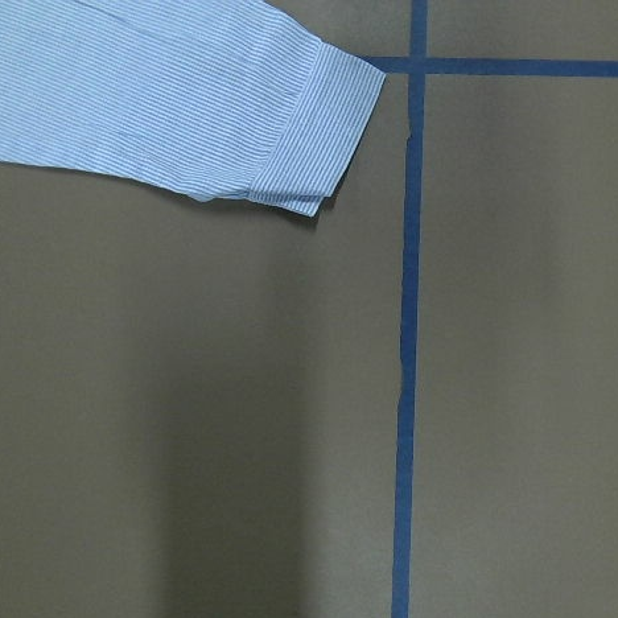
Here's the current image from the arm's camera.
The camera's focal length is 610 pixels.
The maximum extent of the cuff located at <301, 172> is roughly 10.2 cm.
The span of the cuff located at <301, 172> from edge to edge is 4.3 cm.
